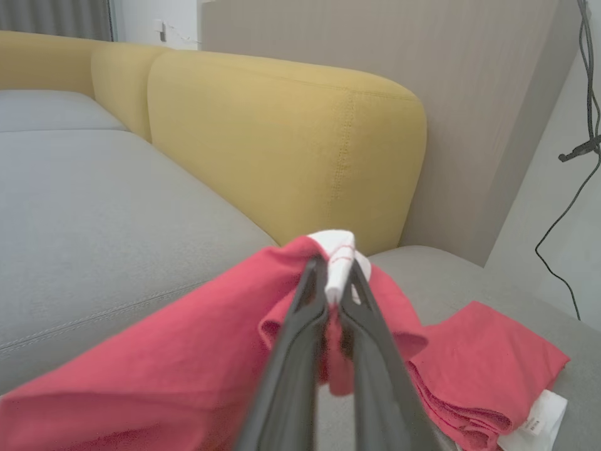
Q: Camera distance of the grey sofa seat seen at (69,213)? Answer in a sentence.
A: That's 0.612 m.
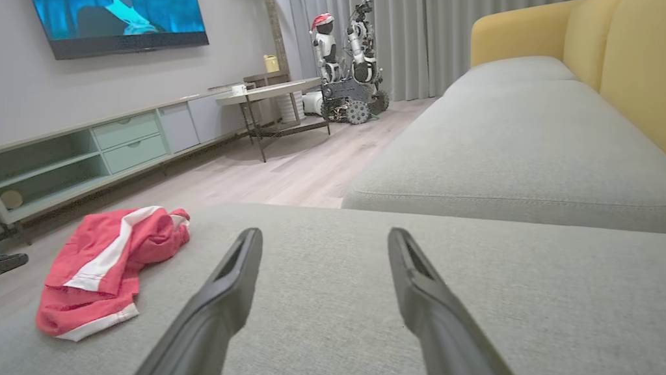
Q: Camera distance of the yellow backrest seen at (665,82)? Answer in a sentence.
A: That's 0.668 m.
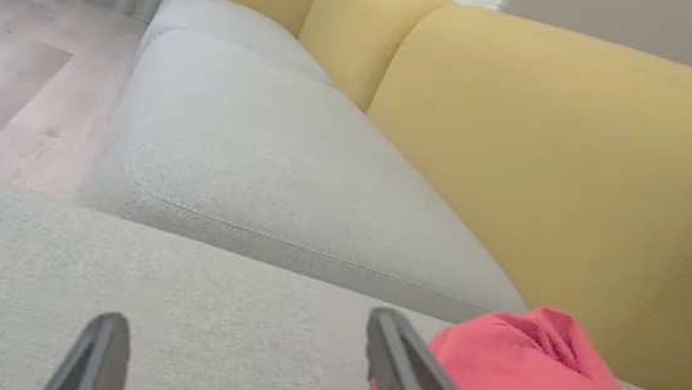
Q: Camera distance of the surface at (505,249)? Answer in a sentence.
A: That's 0.982 m.
